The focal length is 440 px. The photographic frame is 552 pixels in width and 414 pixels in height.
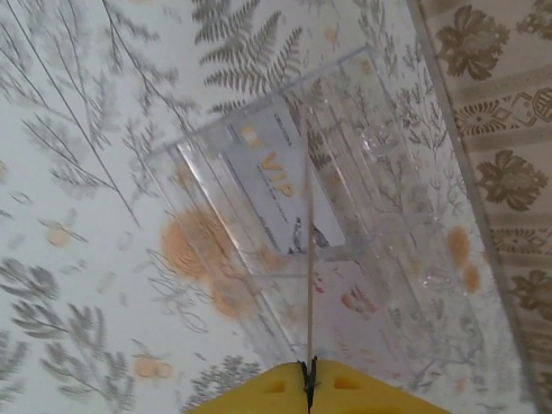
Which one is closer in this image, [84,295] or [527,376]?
[84,295]

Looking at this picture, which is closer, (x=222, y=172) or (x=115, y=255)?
(x=115, y=255)

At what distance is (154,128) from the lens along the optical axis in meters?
0.26

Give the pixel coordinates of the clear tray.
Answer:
(389, 241)

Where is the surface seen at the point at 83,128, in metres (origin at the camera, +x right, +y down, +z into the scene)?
(-0.104, -0.042, 0.244)

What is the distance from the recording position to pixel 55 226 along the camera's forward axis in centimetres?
23.5

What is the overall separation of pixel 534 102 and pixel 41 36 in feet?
1.25

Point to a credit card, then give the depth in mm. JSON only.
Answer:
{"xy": [271, 179], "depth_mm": 306}

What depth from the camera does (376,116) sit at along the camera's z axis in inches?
14.30

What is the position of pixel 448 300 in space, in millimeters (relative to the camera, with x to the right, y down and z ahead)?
(166, 90, 411)

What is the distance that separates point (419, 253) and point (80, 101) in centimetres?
29.4

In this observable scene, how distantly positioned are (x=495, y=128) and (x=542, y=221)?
106 mm

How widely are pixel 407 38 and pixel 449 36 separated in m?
0.06

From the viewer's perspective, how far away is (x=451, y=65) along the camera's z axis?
0.42 meters

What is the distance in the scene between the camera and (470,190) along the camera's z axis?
45.3 cm

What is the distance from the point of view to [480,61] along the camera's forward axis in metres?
0.40

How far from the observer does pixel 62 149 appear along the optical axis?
0.24 m

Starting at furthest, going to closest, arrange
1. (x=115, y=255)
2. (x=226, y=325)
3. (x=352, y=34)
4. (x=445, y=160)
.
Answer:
1. (x=445, y=160)
2. (x=352, y=34)
3. (x=226, y=325)
4. (x=115, y=255)

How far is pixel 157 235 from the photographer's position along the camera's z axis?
0.26 m
